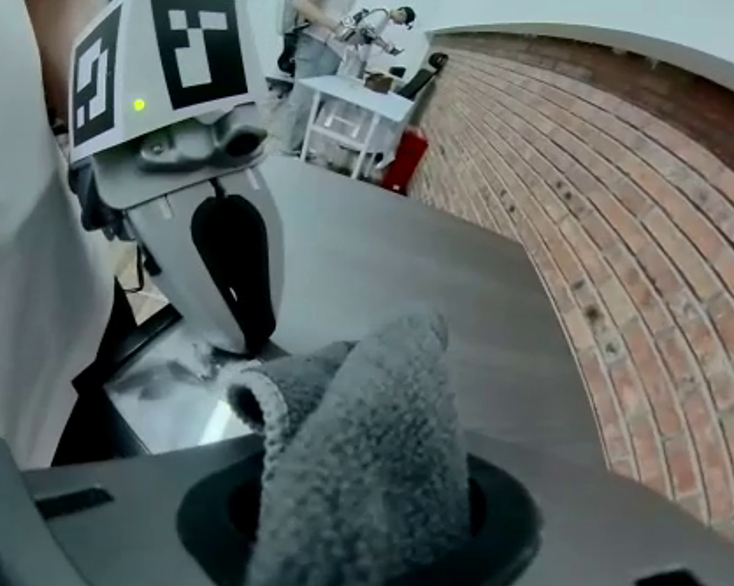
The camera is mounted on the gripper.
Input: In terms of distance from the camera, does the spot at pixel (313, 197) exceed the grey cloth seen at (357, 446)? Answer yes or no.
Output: yes
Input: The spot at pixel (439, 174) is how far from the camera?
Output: approximately 1.582 metres
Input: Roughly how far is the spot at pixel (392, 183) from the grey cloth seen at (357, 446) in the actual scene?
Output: approximately 2.363 metres
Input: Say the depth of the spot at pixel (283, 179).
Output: approximately 0.564 metres
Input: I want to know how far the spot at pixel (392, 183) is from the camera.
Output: approximately 2.197 metres
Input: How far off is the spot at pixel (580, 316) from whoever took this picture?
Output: approximately 0.550 metres
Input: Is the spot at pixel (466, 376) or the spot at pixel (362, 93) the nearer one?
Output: the spot at pixel (466, 376)
